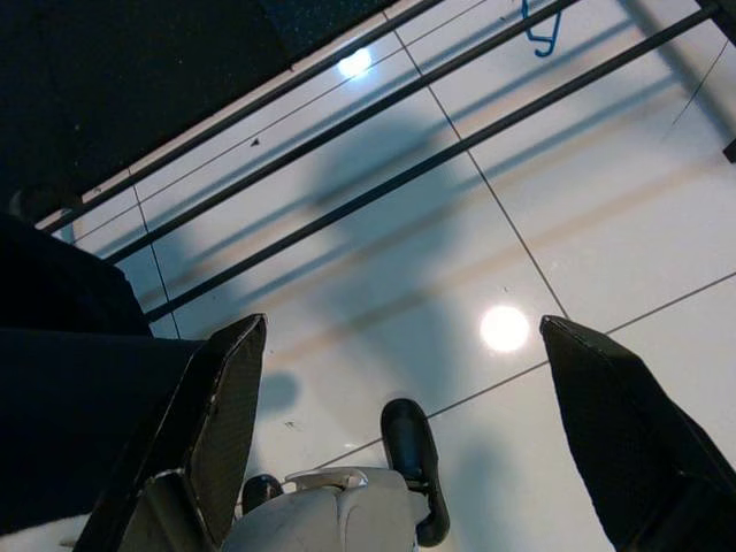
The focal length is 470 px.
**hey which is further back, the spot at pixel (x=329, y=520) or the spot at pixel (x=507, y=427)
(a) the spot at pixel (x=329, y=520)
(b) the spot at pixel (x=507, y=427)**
(b)

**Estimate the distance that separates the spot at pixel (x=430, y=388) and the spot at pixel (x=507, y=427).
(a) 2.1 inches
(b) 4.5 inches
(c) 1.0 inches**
(b)

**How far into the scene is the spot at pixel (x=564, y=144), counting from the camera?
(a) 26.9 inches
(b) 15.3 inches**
(a)

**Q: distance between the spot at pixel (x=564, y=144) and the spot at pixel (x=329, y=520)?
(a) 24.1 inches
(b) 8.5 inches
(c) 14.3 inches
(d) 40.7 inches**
(a)

